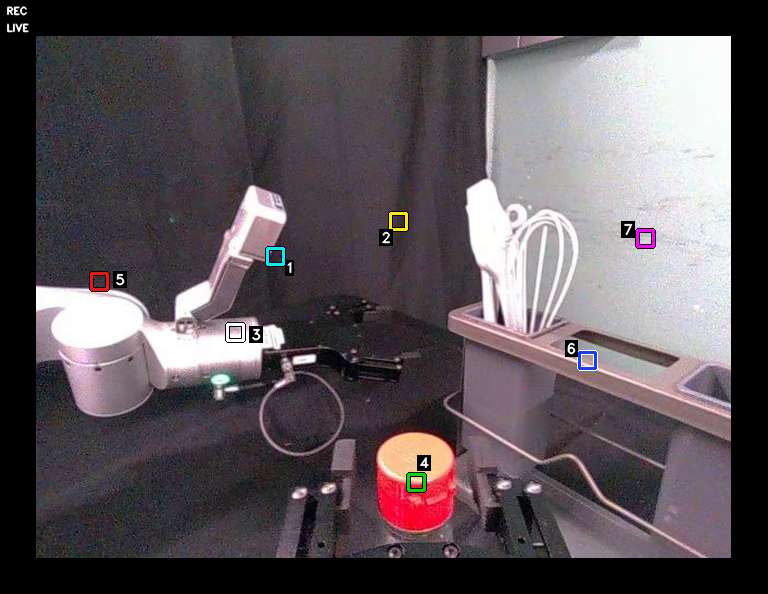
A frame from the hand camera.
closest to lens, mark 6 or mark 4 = mark 4
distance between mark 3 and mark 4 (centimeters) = 28.0
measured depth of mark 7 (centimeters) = 73.0
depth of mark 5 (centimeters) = 69.7
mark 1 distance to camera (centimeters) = 82.6
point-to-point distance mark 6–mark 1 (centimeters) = 66.9
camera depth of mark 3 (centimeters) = 37.5
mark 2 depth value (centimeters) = 91.5
